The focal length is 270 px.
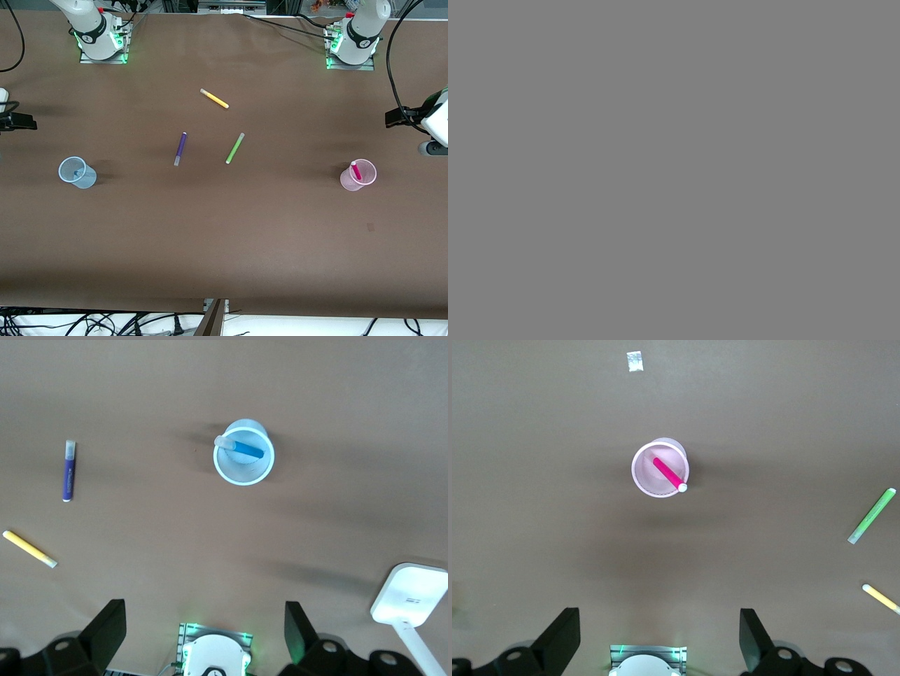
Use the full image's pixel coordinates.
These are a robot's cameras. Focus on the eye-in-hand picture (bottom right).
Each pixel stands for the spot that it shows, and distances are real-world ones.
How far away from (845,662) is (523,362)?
0.568 m

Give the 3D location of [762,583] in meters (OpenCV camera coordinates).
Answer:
(0.196, 0.167, 0.626)

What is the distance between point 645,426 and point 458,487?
40.4 cm

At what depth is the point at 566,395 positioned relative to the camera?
1.552 ft

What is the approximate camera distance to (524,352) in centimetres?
44.7

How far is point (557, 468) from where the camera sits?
1.725ft

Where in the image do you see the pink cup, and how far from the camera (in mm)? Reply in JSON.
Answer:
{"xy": [640, 477], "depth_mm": 476}

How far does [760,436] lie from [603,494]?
325 millimetres

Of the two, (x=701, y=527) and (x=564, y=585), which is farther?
(x=564, y=585)

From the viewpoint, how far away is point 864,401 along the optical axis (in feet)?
1.544

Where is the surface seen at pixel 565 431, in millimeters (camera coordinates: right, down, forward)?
(-207, -146, 498)

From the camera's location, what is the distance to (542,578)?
2.066 ft

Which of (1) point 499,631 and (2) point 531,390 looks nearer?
(2) point 531,390

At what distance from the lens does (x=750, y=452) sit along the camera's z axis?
50.9 centimetres

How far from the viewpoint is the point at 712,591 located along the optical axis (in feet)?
2.088

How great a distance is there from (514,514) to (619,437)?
11.17 inches

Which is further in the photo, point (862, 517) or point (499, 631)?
point (499, 631)

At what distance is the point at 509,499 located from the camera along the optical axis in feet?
1.811
